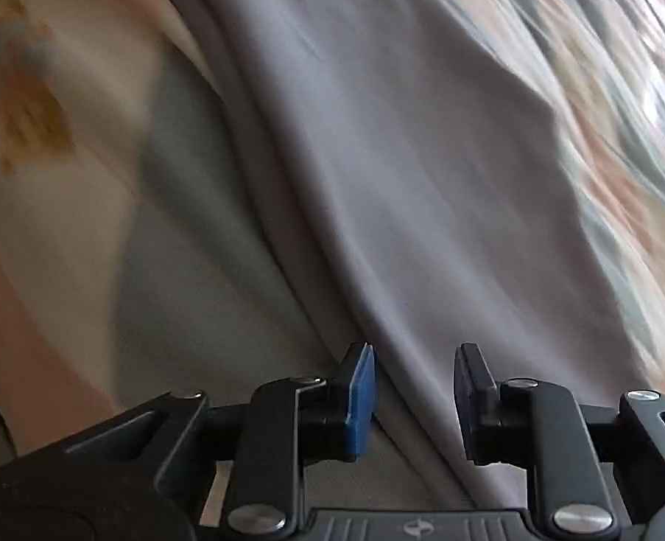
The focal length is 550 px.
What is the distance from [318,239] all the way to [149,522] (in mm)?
129

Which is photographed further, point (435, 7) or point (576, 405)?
point (435, 7)

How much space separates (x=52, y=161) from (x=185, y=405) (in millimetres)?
107

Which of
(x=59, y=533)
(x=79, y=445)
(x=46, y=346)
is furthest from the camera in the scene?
(x=46, y=346)

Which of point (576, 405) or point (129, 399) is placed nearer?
point (576, 405)

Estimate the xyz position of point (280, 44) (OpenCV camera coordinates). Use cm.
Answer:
(-2.1, -8.2, 19.0)

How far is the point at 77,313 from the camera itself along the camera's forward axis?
154 mm

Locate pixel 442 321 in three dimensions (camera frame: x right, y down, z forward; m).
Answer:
(0.041, 0.020, 0.206)

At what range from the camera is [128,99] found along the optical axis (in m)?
0.17

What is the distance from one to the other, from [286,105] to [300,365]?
86 millimetres

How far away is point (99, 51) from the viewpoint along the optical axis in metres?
0.16

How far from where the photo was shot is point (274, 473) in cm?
7.1

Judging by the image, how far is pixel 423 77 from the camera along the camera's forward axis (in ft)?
0.82

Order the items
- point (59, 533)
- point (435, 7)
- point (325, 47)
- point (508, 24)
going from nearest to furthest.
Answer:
point (59, 533), point (325, 47), point (435, 7), point (508, 24)

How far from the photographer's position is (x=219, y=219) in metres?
0.17

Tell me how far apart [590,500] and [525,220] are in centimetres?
22.0

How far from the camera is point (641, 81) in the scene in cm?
69.0

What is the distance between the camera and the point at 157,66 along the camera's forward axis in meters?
0.17

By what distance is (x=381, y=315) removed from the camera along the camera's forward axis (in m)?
0.18

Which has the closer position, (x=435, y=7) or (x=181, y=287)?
(x=181, y=287)

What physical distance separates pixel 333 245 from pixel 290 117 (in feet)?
0.15

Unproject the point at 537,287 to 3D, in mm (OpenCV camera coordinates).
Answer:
(99, 9, 255)

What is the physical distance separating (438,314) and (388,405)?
4.5cm
